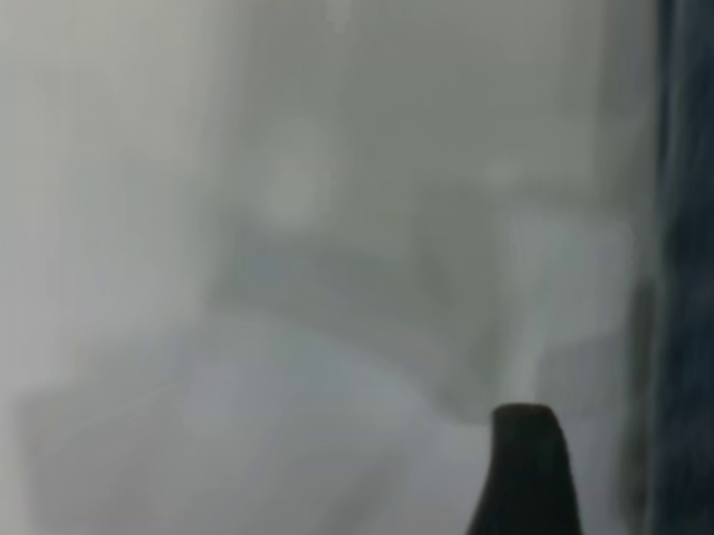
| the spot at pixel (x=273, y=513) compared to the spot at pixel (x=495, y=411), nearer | The spot at pixel (x=495, y=411). |
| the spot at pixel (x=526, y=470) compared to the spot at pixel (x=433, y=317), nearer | The spot at pixel (x=526, y=470). |
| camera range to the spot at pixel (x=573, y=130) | 5.2 in. |
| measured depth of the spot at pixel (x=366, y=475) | 5.9 in. |
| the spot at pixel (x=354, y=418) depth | 5.8 in. |
